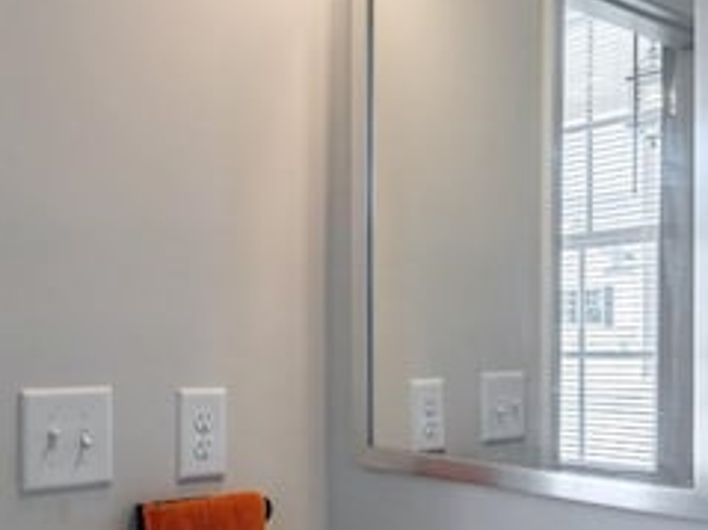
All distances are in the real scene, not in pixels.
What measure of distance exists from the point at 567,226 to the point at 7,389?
786 millimetres

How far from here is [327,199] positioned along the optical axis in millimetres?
1542

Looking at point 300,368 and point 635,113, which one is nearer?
point 635,113

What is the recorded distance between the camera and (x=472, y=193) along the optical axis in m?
1.41

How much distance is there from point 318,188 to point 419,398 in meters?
0.39

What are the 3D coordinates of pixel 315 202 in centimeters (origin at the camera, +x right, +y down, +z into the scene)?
(-7, -10, 153)

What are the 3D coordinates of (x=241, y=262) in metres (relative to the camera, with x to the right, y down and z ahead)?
(-0.19, 0.00, 1.42)

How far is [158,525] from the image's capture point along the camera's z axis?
1.22 meters

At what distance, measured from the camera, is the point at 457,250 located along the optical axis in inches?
56.0

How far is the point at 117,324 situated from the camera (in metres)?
1.25

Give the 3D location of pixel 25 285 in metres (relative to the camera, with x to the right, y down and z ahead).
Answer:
(-0.45, 0.03, 1.15)

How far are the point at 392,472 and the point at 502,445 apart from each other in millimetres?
195

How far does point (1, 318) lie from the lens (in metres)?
1.12

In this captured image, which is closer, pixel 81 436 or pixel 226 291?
pixel 81 436

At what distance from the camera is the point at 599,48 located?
4.20ft

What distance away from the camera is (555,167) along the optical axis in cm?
132

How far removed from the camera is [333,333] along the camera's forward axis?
1.52 meters

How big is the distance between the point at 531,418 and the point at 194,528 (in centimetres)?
50

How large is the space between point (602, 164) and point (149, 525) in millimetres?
780

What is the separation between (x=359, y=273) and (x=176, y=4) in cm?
51
